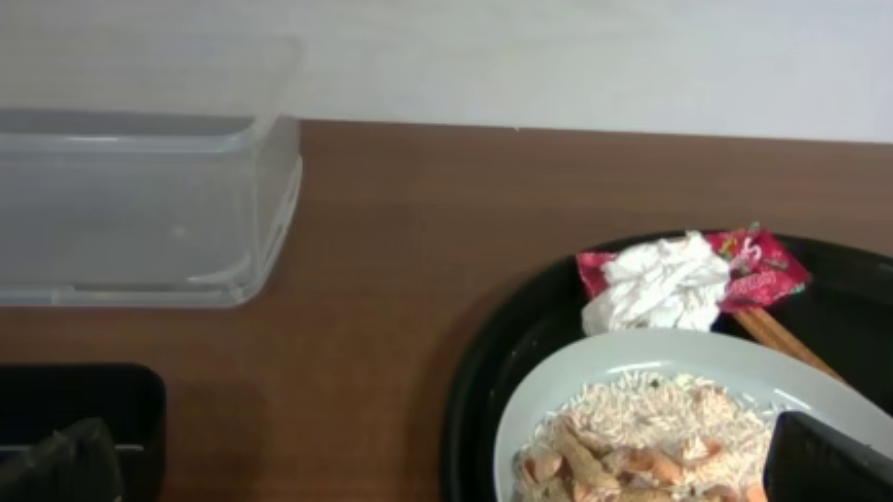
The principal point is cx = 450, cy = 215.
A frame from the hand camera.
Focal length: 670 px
Question: Report the vector from the camera to the white tissue as three numbers in meters, with axes x right, y down, z forward.
Answer: (0.121, 0.034, 0.369)

